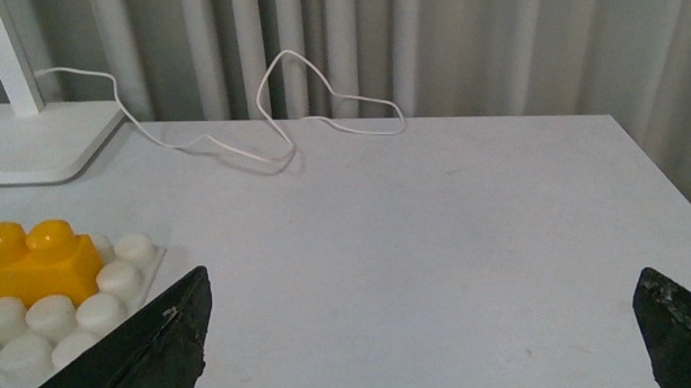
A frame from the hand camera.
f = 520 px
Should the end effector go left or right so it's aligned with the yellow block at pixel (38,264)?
I'd say left.
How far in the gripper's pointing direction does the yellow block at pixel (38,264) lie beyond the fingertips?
Looks like 17.0 cm.
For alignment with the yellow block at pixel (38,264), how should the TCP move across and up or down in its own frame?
Move 21.6 cm to the left and 14.6 cm down.
